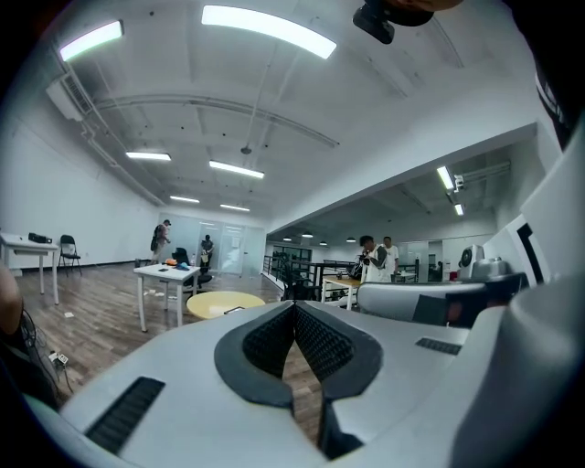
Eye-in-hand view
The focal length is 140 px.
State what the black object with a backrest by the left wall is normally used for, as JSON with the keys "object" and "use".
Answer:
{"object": "chair", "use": "sitting on"}
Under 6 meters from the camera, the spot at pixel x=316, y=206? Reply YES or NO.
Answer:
YES
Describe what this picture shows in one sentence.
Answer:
A fisheye view from a gripper shows a large white-walled room with a wood-look floor, ceiling lights, a few tables and several people standing in the background.
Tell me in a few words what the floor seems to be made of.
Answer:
Wood or wood-look planks
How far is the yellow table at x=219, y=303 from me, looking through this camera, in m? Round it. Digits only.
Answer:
0.9
